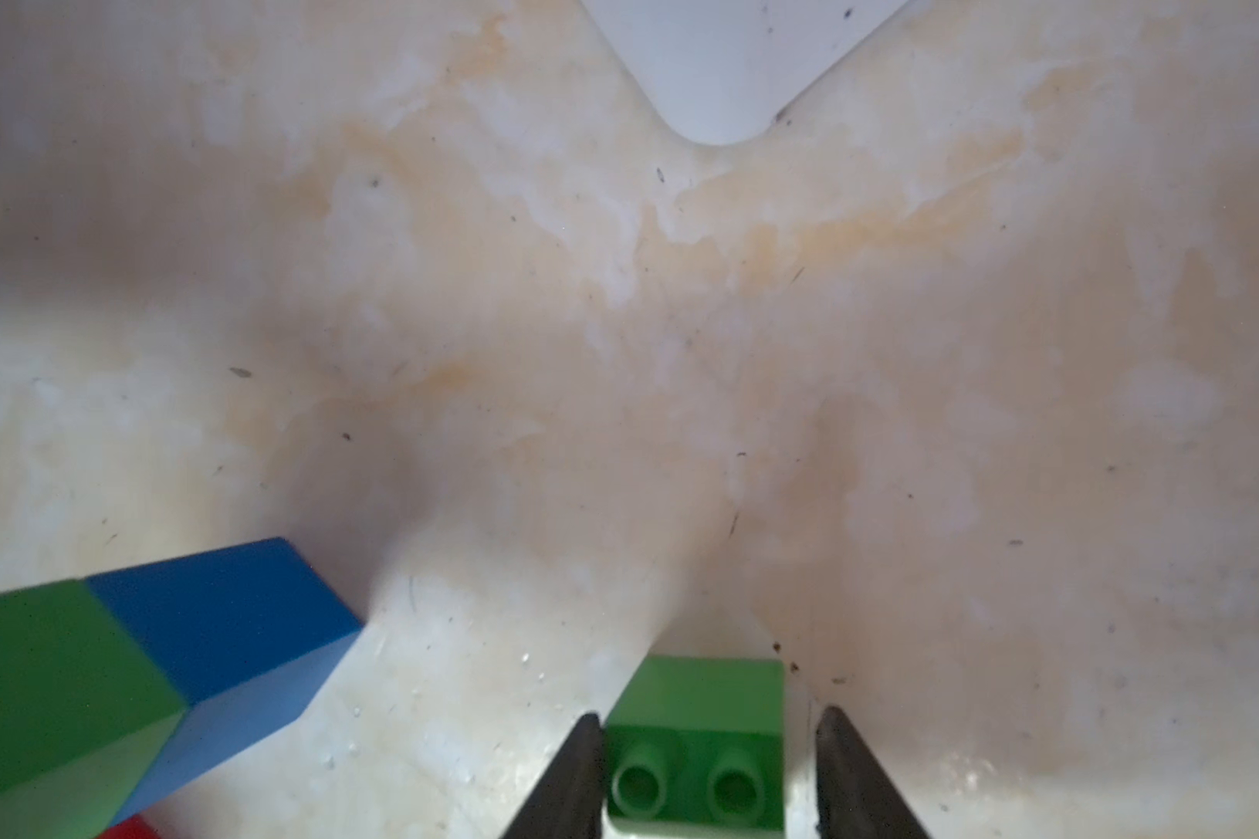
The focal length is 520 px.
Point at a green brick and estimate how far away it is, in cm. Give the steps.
Pixel: (692, 725)
Opposite edges: (605, 747), (783, 747)
Apparent span = 783 − 605 = 178 px
Physical span ≈ 3.0 cm
Distance = focal length × physical span / apparent span = 520 × 3.0 / 178 = 8.8 cm
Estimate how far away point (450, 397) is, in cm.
12.5
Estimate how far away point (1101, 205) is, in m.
0.104
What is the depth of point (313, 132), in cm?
13.0
